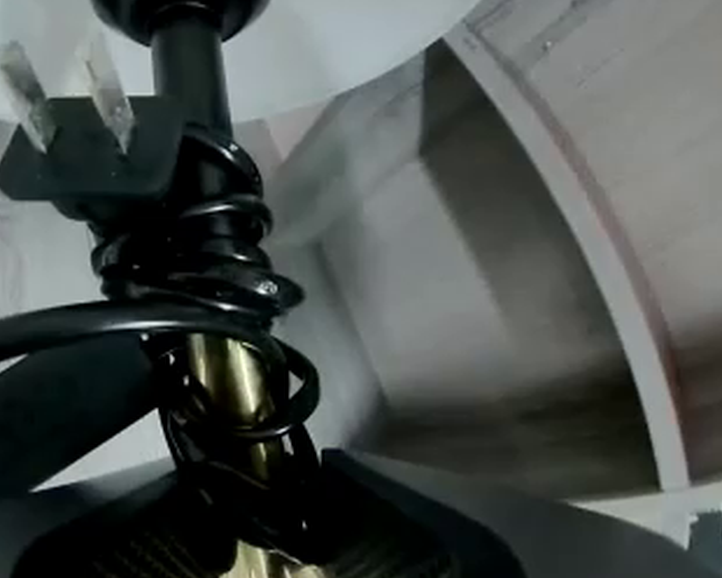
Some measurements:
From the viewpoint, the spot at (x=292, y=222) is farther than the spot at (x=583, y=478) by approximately 15.5 cm.
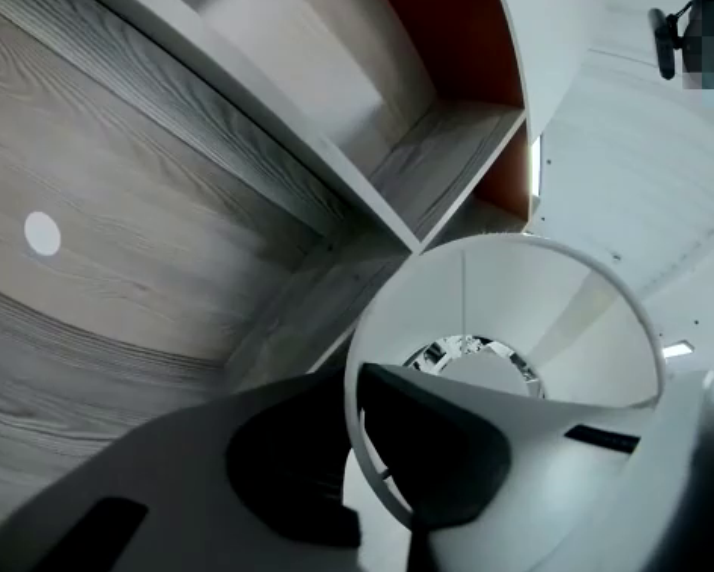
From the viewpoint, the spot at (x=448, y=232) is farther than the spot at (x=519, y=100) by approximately 29.5 cm.
